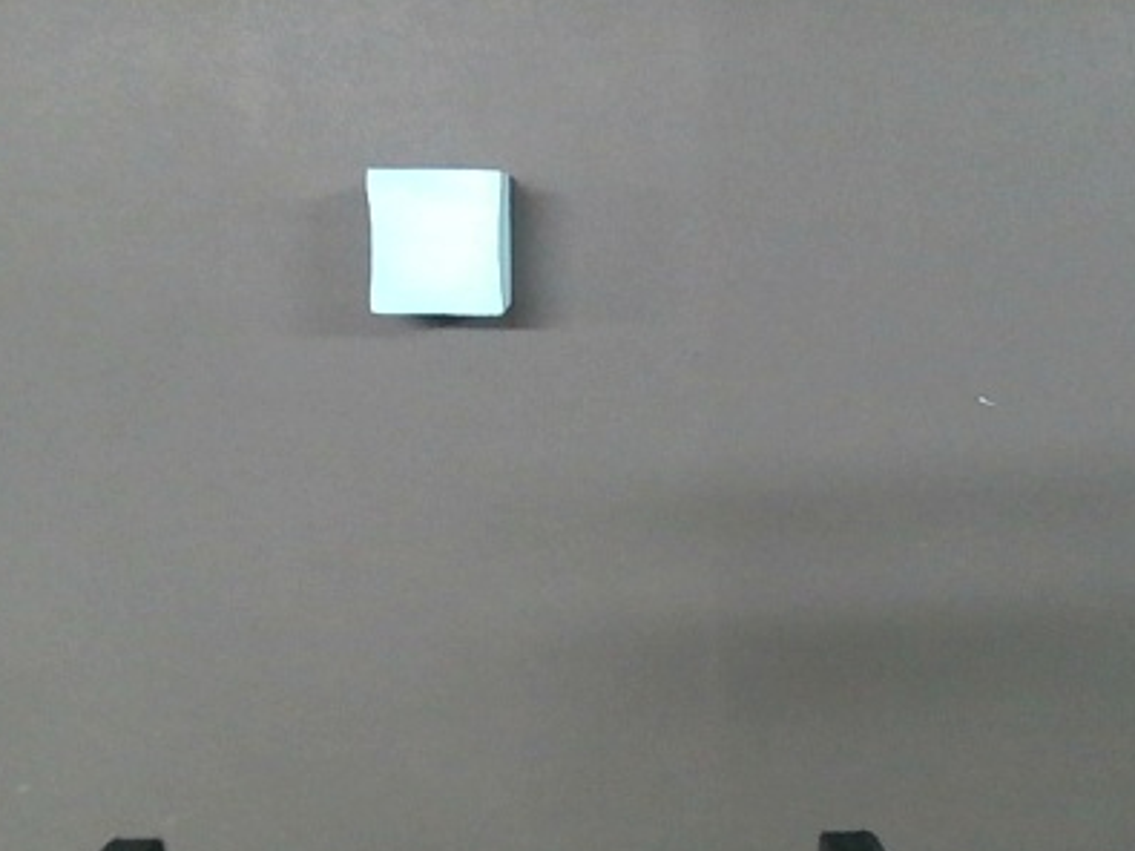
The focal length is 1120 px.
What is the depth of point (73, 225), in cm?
53.5
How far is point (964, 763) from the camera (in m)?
0.596
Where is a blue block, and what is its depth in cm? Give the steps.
Pixel: (435, 217)
Opposite edges: (439, 171), (439, 314)
Span in the image = 314 - 171 = 143 px
Real span ~ 6.1 cm
Distance = focal length * real span / span in the image = 1120 * 6.1 / 143 = 47.8 cm
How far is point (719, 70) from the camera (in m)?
0.516
